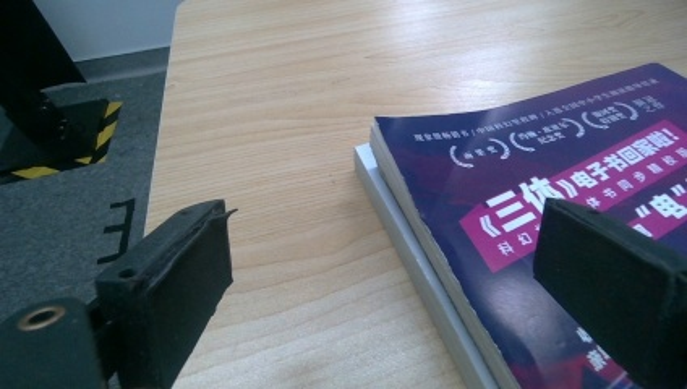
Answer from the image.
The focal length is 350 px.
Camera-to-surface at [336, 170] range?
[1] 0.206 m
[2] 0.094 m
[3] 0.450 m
[1] 0.206 m
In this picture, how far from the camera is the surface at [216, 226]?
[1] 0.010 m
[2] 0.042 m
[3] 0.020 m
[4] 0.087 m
[4] 0.087 m
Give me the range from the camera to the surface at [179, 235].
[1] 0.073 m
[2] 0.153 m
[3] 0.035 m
[1] 0.073 m
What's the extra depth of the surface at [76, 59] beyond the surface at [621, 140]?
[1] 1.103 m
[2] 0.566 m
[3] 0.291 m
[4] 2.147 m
[1] 1.103 m
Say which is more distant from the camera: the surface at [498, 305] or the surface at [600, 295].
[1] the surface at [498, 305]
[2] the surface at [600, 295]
[1] the surface at [498, 305]
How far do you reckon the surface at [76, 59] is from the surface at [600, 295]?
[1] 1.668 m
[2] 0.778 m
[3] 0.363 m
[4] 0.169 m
[1] 1.668 m
